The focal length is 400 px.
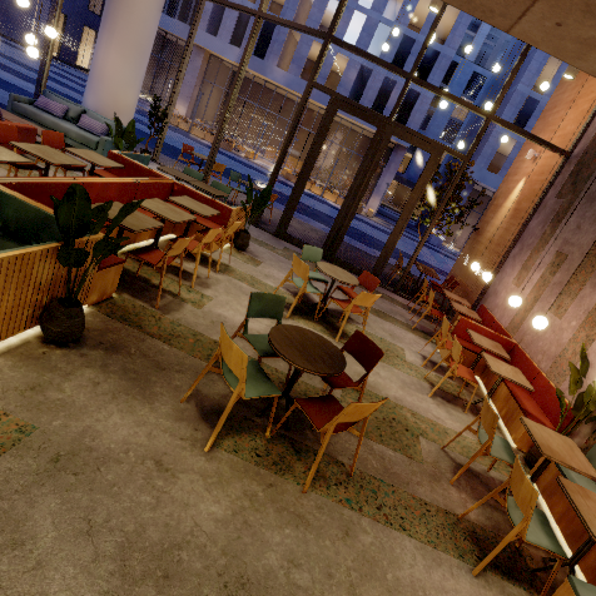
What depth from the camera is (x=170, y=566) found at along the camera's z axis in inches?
90.0

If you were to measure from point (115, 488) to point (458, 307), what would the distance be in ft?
23.3

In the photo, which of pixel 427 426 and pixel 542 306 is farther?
pixel 542 306

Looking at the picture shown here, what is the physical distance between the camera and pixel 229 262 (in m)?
6.94

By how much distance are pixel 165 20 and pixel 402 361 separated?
122 ft

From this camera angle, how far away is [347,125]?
37888mm

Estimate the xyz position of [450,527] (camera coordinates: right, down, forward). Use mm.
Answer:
(1324, 1987, 3368)

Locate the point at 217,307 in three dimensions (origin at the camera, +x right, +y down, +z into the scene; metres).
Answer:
(-1.04, 0.12, 5.38)

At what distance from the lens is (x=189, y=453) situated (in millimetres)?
3037

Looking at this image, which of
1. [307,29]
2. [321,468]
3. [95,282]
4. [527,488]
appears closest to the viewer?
[527,488]

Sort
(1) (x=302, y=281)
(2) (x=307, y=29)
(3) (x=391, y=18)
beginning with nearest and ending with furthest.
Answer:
(1) (x=302, y=281), (2) (x=307, y=29), (3) (x=391, y=18)

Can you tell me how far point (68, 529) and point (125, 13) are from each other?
11.5 meters

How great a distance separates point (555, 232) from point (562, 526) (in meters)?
5.84

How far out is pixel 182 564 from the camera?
232 cm

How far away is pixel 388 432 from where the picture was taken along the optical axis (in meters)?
4.31

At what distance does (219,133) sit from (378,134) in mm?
4339

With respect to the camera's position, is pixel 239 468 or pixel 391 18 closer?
pixel 239 468

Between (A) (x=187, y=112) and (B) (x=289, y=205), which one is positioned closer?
(B) (x=289, y=205)

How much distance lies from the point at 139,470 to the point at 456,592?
240 cm

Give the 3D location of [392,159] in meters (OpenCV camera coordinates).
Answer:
(7.84, -11.33, 32.28)

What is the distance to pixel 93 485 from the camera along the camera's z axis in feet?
8.36

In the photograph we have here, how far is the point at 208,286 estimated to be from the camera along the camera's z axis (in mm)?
5880

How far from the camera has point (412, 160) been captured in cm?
5416
